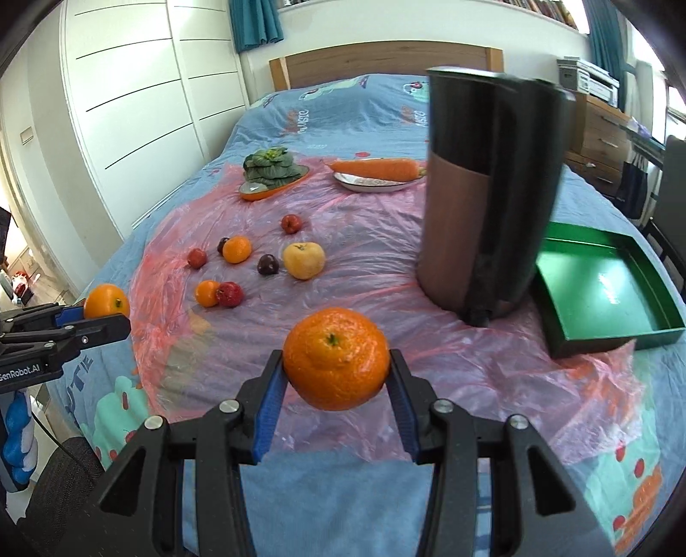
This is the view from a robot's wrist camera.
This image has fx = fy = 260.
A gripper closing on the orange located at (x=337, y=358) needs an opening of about 42 millimeters.
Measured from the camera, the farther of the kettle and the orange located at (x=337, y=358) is the kettle.
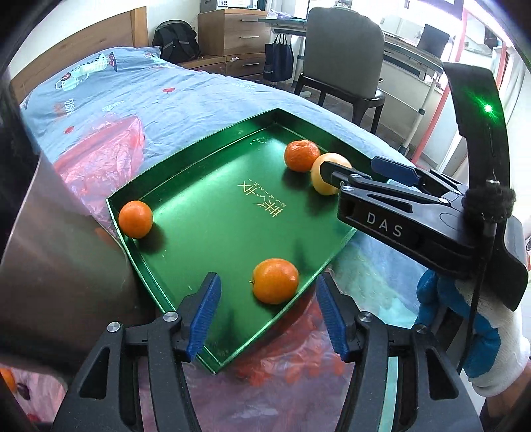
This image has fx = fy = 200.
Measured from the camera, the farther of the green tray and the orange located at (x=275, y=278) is the green tray.
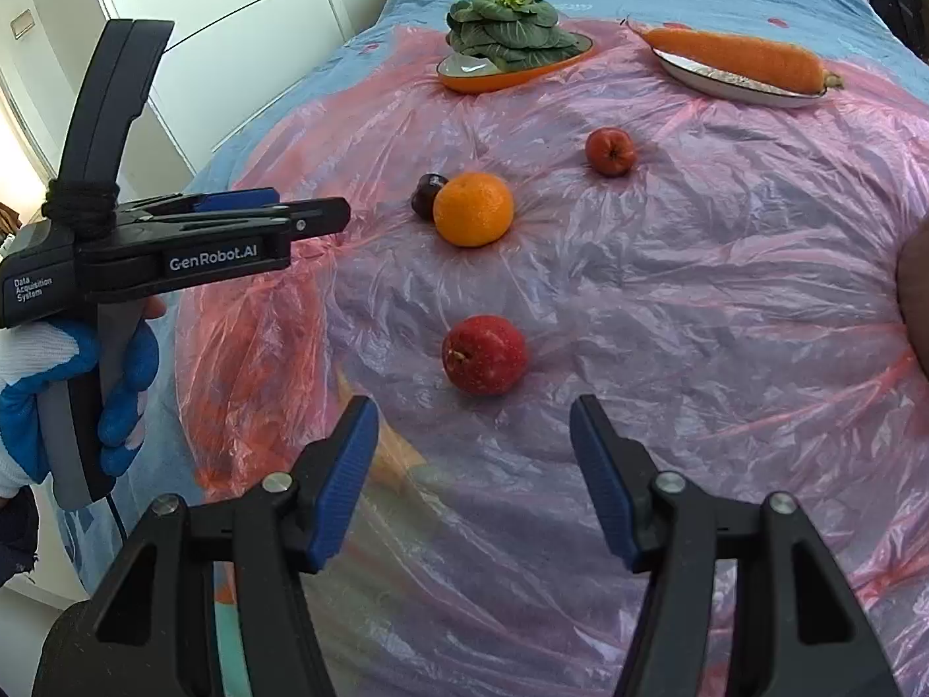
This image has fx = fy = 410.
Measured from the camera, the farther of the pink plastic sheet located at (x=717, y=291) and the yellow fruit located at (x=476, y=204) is the yellow fruit.
